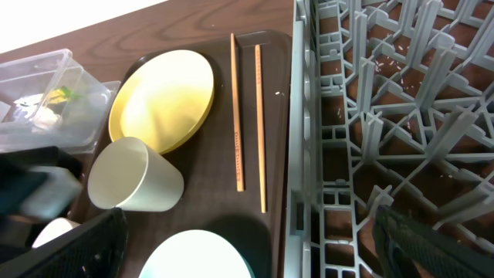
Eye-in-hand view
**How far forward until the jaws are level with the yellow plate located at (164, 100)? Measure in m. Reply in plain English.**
Counting only the direction the gripper points, the yellow plate located at (164, 100) is ahead of the jaw tips by 0.311m.

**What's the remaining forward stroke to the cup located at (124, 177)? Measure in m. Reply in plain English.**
Along the tool axis, the cup located at (124, 177) sits beyond the tool tip by 0.158m.

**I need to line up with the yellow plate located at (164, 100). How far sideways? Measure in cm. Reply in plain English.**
The lateral move that lines the hand up with the yellow plate located at (164, 100) is 13.0cm to the left.

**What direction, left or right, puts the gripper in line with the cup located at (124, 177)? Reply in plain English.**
For alignment with the cup located at (124, 177), the direction of travel is left.

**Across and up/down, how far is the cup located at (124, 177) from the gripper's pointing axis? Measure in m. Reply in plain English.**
Aligning the claw with the cup located at (124, 177) in the gripper's frame takes 0.133m to the left and 0.083m down.

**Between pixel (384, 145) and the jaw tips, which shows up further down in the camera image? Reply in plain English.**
In the camera image, the jaw tips appear further down.

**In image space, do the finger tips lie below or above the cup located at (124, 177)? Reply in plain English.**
The finger tips appear below the cup located at (124, 177) in the photo.

